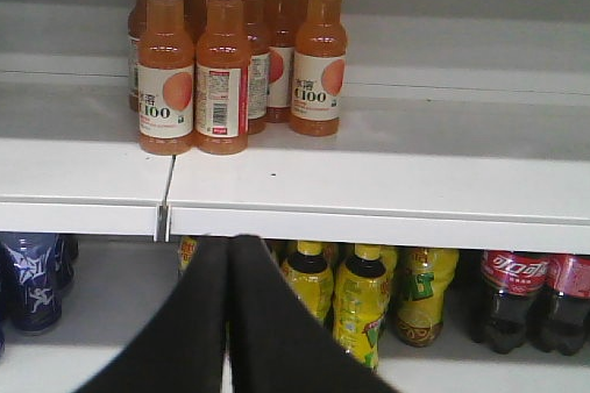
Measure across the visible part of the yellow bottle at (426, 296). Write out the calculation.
Real size ≈ 5.8 cm
Opposite edges: (398, 293), (443, 298)
Apparent size = √((443 - 398)² + (298 - 293)²) = 45 px
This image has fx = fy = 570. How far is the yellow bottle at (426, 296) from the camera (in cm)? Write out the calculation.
Distance = focal length · real size / apparent size = 570 · 5.8 / 45 = 73.5 cm
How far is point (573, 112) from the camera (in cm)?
84.8
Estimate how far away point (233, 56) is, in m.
0.631
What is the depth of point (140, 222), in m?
0.572
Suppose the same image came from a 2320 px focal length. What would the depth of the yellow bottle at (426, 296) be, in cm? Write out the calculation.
Distance = focal length · real size / apparent size = 2320 · 5.8 / 45 = 299.0 cm
